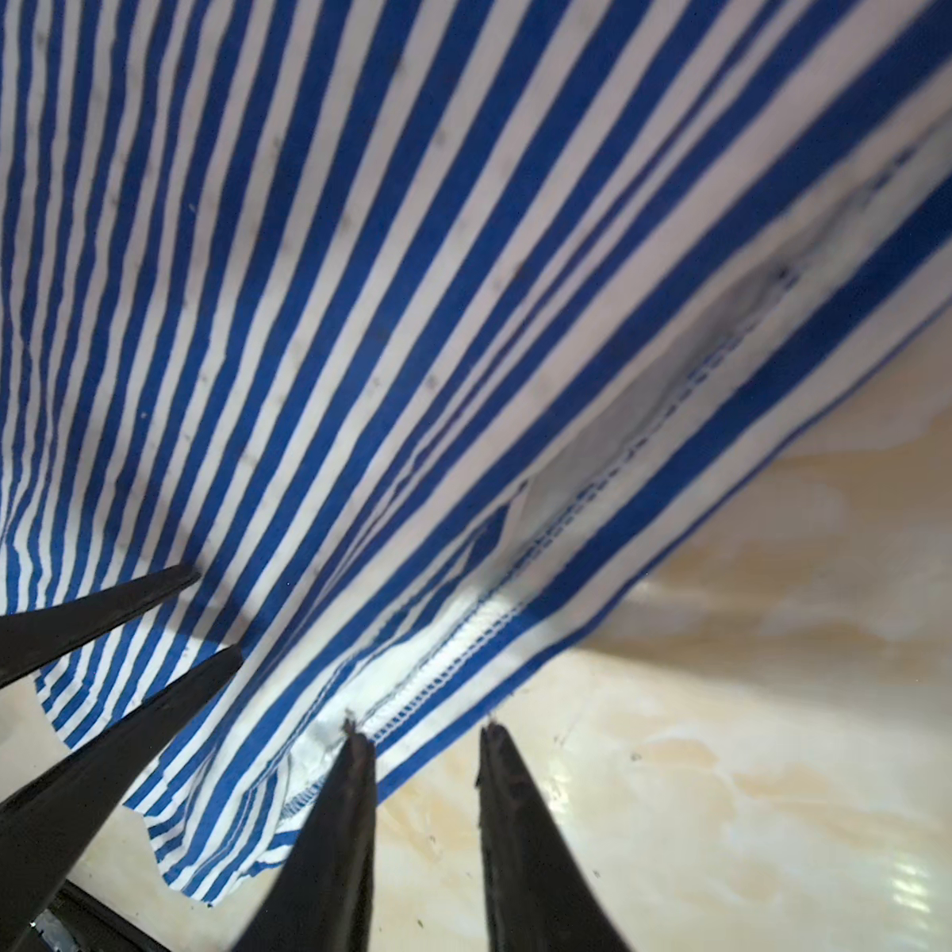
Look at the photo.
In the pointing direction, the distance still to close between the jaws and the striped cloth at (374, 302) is 41 millimeters.
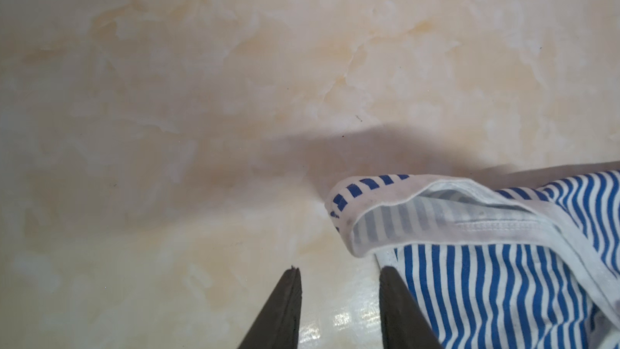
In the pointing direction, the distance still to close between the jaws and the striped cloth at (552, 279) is 50 millimeters.
